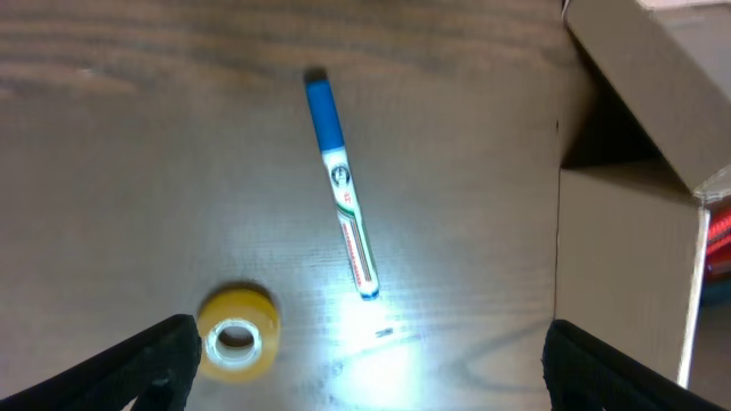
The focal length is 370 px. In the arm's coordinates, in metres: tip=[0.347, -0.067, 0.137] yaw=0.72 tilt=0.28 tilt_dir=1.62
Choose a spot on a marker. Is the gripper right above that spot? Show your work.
Marker: pixel (328, 131)
Where the gripper would land: (325, 205)
Offset right in the image ≈ 0.001 m
Offset up in the image ≈ 0.047 m
Image right, in the arm's axes = (cos(yaw), sin(yaw)) = (cos(0.72), sin(0.72)) = (0.752, 0.659)
Image up, in the arm's axes = (-sin(yaw), cos(yaw)) = (-0.659, 0.752)
Move = offset right × image right + offset up × image up = 0.001 × (0.752, 0.659) + 0.047 × (-0.659, 0.752) = (-0.030, 0.036) m
New position = tip + move = (0.347, -0.067) + (-0.030, 0.036) = (0.317, -0.031) m
Length of the move = √((-0.030)² + 0.036²) = 0.047 m
Lined up (within 0.02 m)? 0.047 ≥ 0.02, so no
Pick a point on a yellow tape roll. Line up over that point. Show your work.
Yellow tape roll: pixel (240, 312)
Where the gripper would land: (325, 205)
Offset right in the image ≈ -0.055 m
Offset up in the image ≈ -0.064 m
Image right, in the arm's axes = (cos(yaw), sin(yaw)) = (cos(0.72), sin(0.72)) = (0.752, 0.659)
Image up, in the arm's axes = (-sin(yaw), cos(yaw)) = (-0.659, 0.752)
Move = offset right × image right + offset up × image up = -0.055 × (0.752, 0.659) + (-0.064) × (-0.659, 0.752) = (0.001, -0.084) m
New position = tip + move = (0.347, -0.067) + (0.001, -0.084) = (0.348, -0.151) m
Length of the move = √(0.001² + (-0.084)²) = 0.084 m
Lined up already (within 0.02 m)? 0.084 ≥ 0.02, so no
